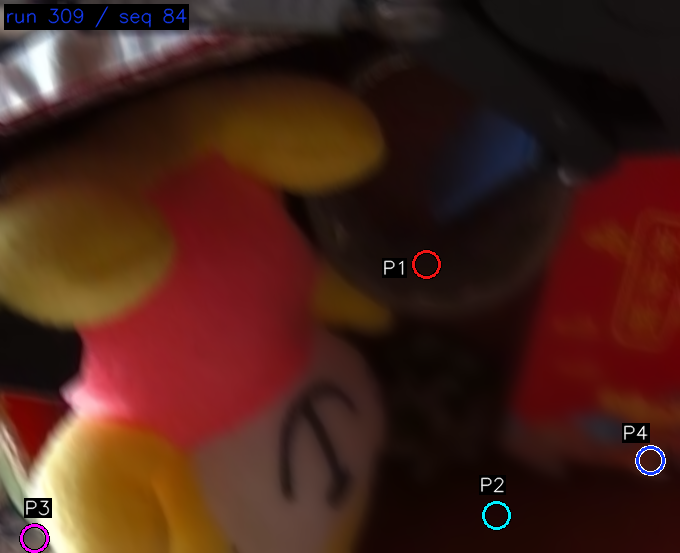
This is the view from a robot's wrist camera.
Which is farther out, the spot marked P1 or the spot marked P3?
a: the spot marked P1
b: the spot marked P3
b: the spot marked P3

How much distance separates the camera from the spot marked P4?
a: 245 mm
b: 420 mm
a: 245 mm

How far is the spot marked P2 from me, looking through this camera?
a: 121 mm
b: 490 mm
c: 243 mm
c: 243 mm

